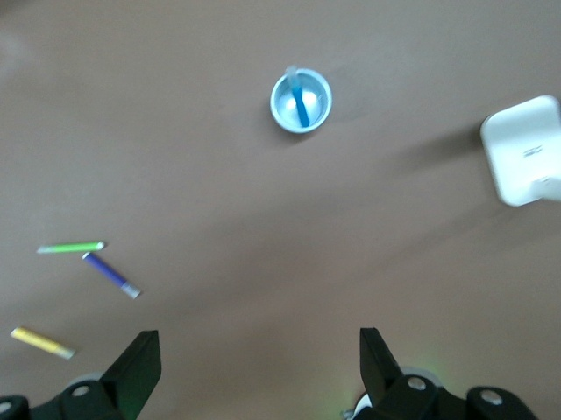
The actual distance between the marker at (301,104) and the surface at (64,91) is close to 17.4 in.
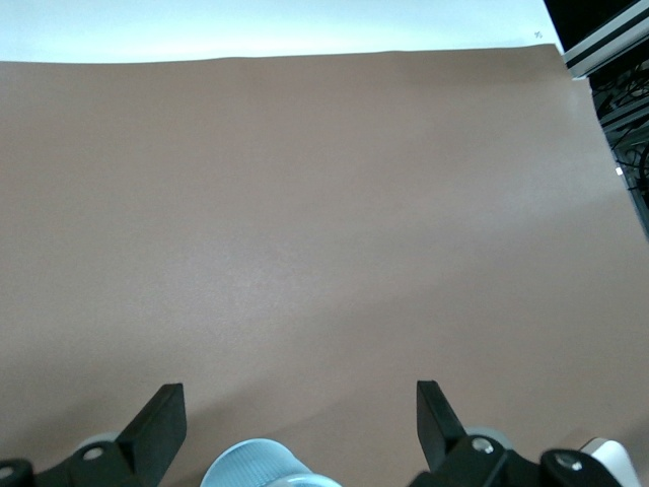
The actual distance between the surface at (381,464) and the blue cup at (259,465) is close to 5.4 in.
